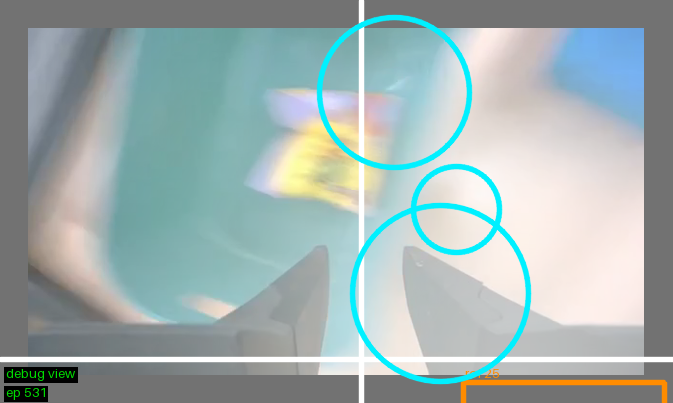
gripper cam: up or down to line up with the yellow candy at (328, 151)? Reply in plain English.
Up, toward the yellow candy at (328, 151).

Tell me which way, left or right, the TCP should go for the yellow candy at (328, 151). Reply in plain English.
From what I can see, left.

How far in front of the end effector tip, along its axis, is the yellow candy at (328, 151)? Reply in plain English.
It's 3.6 inches.

